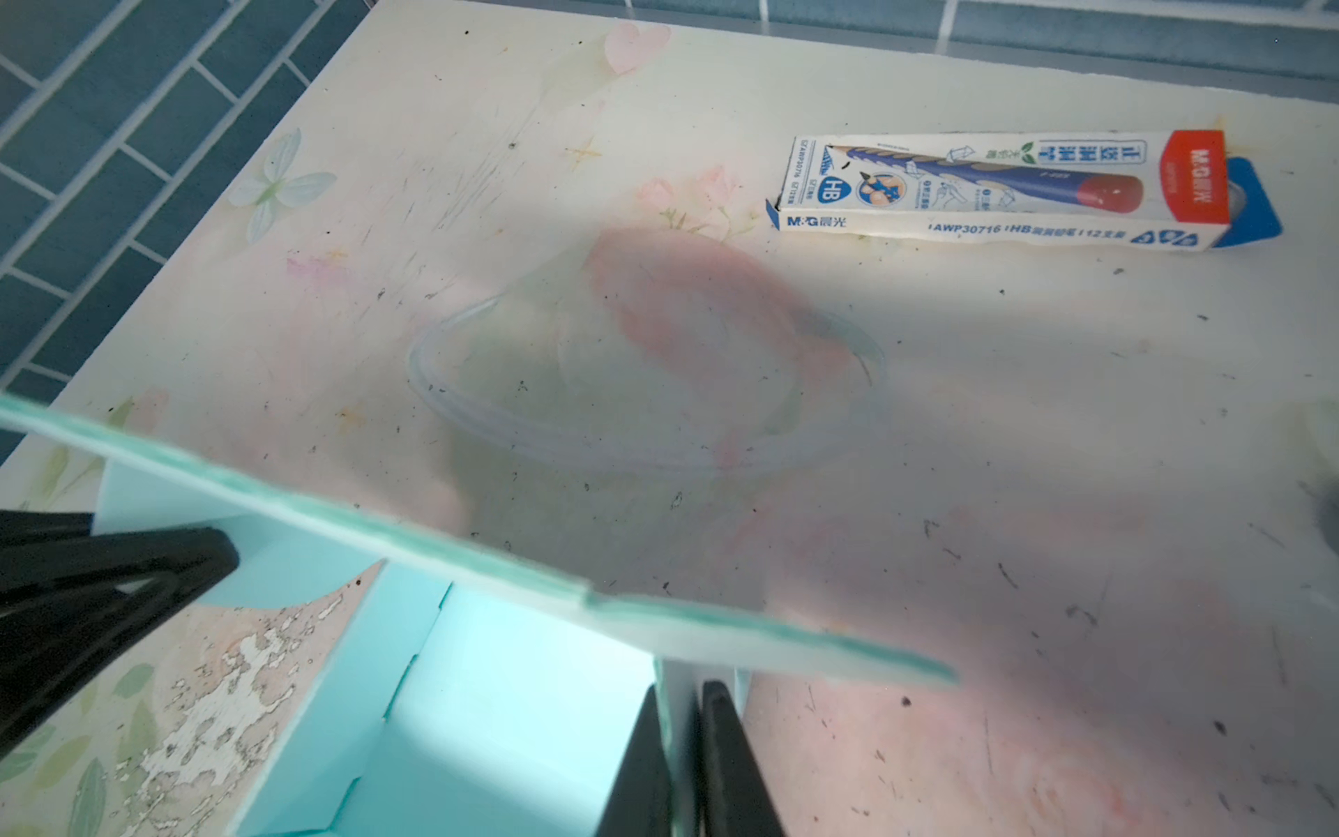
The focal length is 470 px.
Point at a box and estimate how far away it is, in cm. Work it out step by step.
Pixel: (1057, 187)
Endpoints: (1001, 133), (1001, 240)
Apparent size = 240 - 133 = 107 px
Real size ~ 5.2 cm
Distance from the camera = focal length * real size / apparent size = 470 * 5.2 / 107 = 22.8 cm
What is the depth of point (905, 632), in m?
0.185
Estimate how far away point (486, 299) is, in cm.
29.8
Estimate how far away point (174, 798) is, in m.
0.239
